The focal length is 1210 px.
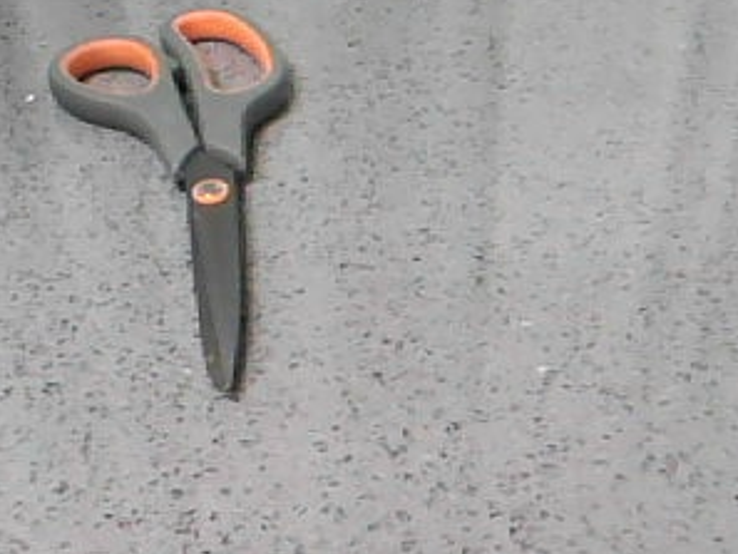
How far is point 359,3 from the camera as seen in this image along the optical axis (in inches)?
19.16

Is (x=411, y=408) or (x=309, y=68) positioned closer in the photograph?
(x=411, y=408)

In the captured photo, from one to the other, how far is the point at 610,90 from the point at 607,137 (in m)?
0.033

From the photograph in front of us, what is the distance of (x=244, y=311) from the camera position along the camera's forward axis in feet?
1.074

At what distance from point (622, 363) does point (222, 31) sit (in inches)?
8.46

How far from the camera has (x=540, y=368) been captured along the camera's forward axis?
0.310 metres

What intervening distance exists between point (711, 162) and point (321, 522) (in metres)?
0.191

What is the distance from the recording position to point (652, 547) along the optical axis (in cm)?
26.4

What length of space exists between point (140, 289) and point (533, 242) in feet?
0.372

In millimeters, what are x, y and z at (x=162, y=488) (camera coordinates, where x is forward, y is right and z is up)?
(277, -48, -49)

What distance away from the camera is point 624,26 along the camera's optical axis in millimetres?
466

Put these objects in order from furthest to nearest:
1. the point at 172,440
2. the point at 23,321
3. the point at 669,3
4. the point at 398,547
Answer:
the point at 669,3
the point at 23,321
the point at 172,440
the point at 398,547

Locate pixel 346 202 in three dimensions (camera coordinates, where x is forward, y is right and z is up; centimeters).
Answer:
(37.3, -0.7, 2.3)

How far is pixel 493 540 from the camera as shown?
0.870 ft

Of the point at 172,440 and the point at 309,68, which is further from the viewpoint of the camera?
the point at 309,68

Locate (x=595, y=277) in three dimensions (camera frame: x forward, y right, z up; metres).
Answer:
(0.341, 0.063, 0.000)

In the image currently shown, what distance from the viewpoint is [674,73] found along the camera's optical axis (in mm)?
437

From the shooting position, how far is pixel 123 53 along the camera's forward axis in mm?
435

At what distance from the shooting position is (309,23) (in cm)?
47.3

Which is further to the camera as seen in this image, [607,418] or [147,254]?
[147,254]

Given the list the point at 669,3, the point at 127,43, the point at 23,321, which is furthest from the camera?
the point at 669,3

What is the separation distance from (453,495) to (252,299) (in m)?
0.089
